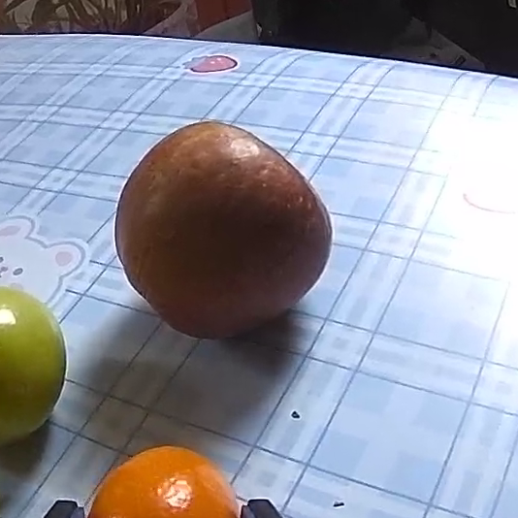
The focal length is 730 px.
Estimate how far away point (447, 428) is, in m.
0.197
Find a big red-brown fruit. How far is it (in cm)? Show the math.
Location: (223, 235)
Edges: (143, 158), (291, 306)
Span in the image = √((291 - 143)² + (306 - 158)²) = 209 px
True span ≈ 6.6 cm
Depth = focal length · true span / span in the image = 730 · 6.6 / 209 = 23.1 cm
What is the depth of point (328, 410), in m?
0.213
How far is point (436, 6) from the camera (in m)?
0.830
